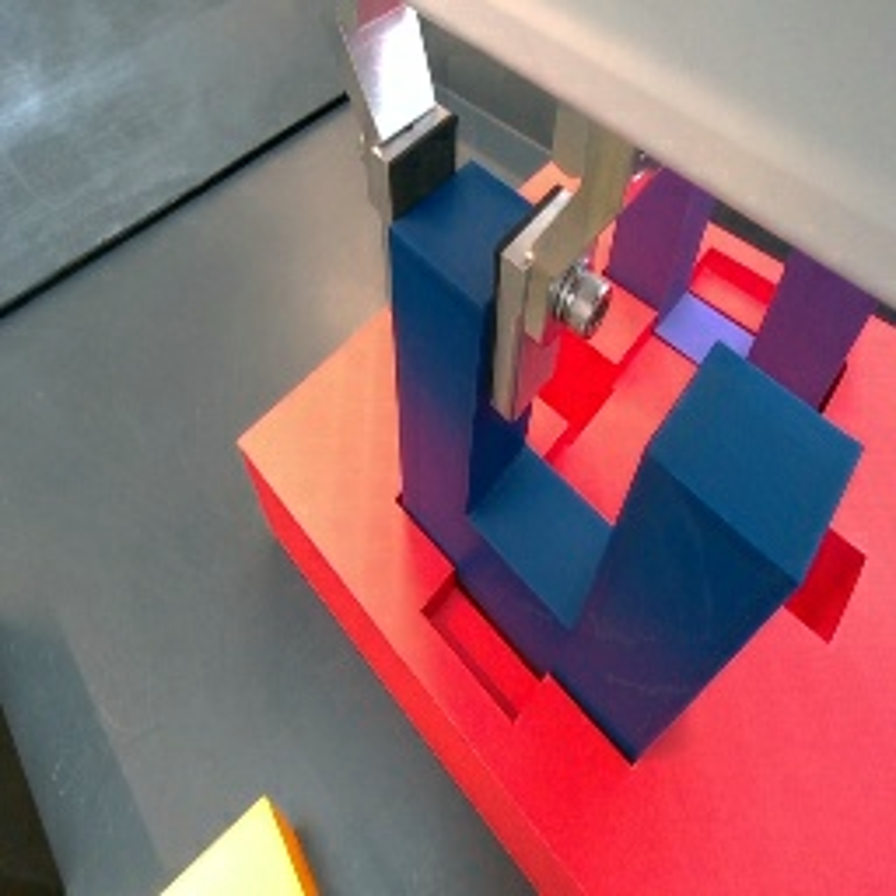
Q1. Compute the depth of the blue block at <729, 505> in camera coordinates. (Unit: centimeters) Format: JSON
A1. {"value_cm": 10.3}

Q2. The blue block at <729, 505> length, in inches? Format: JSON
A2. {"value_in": 3.6}

